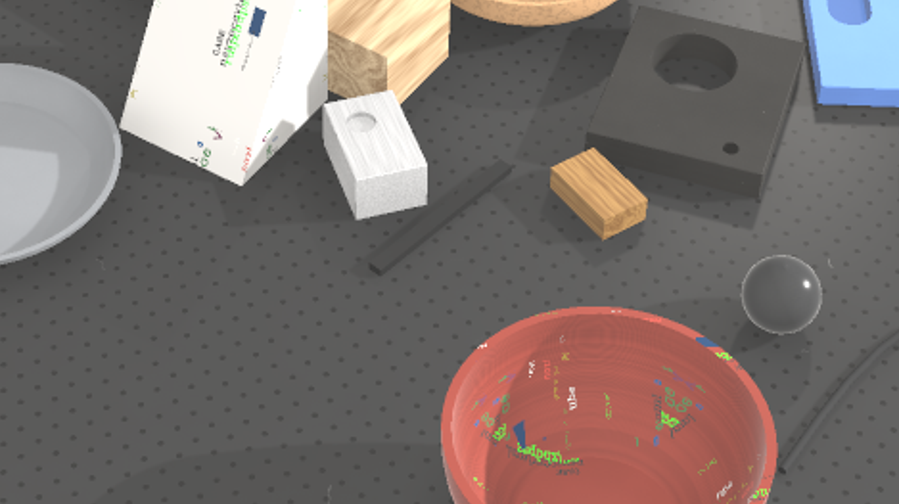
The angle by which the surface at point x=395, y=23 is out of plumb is 90 degrees.
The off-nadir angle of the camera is 43 degrees.
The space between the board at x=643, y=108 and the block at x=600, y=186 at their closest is 0.8 cm.
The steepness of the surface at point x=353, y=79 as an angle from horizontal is 90 degrees.
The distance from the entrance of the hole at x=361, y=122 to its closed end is 0.3 cm.
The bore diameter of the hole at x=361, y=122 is 1.6 cm.
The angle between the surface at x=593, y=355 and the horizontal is 74 degrees.
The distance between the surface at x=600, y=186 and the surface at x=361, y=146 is 13.0 cm.
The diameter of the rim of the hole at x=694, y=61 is 4.9 cm.
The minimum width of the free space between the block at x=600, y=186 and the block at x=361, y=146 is 6.9 cm.
